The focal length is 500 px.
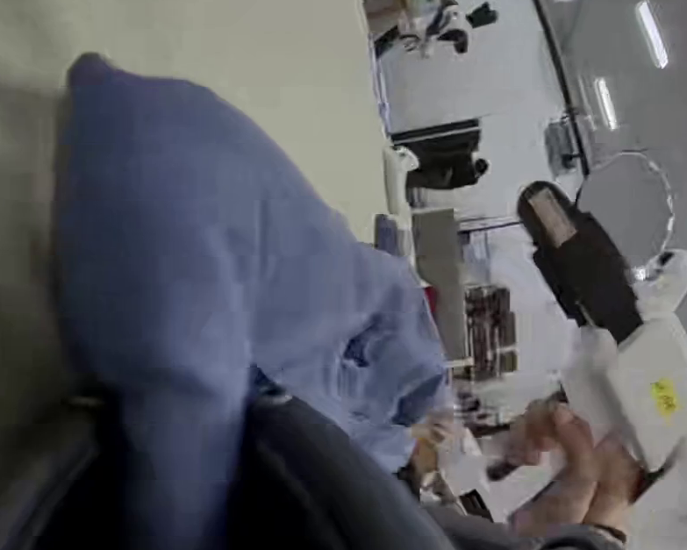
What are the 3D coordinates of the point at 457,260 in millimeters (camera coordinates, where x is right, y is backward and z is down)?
(868, -3833, -78)

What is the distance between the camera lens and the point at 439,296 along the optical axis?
12.495 ft

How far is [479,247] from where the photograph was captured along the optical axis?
5.537 m

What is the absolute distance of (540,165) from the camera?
5.425 metres

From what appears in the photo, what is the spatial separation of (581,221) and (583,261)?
0.028 m

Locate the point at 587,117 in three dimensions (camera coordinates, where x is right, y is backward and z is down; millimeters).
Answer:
(3015, -5503, -1625)

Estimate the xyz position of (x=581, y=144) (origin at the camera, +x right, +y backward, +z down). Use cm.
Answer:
(283.4, -543.3, -129.4)

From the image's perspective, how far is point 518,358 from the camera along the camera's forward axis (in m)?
5.495

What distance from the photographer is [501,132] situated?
5.328 metres

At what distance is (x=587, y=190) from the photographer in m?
3.459

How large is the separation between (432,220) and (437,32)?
154.6cm

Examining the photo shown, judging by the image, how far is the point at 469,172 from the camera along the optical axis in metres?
5.419

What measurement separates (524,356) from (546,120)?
100.31 inches

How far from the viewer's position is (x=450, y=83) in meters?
5.091

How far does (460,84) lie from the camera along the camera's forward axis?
5117mm
